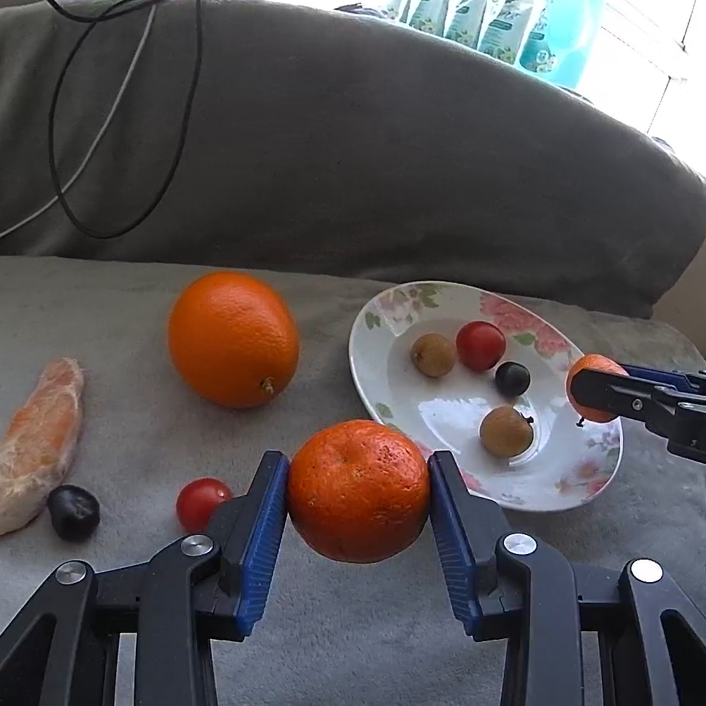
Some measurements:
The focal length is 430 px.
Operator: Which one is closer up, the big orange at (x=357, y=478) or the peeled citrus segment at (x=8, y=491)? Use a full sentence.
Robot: When the big orange at (x=357, y=478) and the peeled citrus segment at (x=8, y=491) are compared by distance to the camera, the closer is the big orange.
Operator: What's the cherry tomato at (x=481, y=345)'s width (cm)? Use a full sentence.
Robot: The physical width of the cherry tomato at (x=481, y=345) comes out to 3.2 cm.
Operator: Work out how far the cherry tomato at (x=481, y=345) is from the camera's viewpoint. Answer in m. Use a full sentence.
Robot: The cherry tomato at (x=481, y=345) sits 0.268 m from the camera.
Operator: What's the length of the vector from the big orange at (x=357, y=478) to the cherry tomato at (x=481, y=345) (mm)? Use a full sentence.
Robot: A string stretched from the big orange at (x=357, y=478) to the cherry tomato at (x=481, y=345) would measure 188 mm.
